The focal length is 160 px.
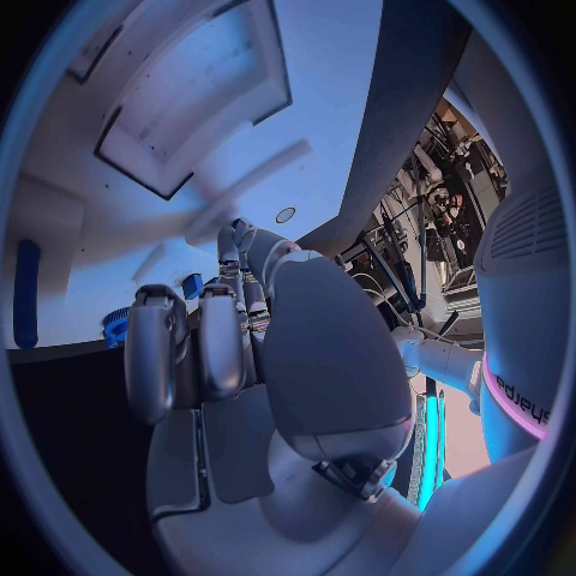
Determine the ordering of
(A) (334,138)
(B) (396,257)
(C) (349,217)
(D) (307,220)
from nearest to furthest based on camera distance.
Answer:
(A) (334,138), (D) (307,220), (C) (349,217), (B) (396,257)

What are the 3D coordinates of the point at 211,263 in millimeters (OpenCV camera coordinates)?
(-81, -21, 171)

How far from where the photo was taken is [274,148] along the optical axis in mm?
90

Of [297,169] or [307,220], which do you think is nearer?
[297,169]

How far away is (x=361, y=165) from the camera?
0.15m

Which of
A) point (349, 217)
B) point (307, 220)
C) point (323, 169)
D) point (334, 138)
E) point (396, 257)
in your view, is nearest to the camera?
point (334, 138)

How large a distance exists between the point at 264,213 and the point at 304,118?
2.97 inches

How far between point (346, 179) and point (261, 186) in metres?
0.11

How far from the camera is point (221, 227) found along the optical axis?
127 mm

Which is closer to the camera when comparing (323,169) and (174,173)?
(174,173)

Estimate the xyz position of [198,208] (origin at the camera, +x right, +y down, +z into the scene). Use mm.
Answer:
(-61, -45, 101)

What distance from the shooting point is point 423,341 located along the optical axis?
366 millimetres

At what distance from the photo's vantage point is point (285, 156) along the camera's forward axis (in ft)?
0.32

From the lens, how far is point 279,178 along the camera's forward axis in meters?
0.11

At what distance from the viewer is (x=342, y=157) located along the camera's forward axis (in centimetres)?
12.7

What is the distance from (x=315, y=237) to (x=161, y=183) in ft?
0.89

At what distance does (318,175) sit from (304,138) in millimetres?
48

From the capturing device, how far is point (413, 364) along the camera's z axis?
370 millimetres

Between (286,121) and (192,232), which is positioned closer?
(286,121)

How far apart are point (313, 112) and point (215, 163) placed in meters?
0.07

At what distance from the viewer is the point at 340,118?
0.09 metres

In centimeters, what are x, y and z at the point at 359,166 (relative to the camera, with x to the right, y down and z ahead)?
(8.7, -11.0, 15.4)

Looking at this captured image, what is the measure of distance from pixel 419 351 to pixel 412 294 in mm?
284
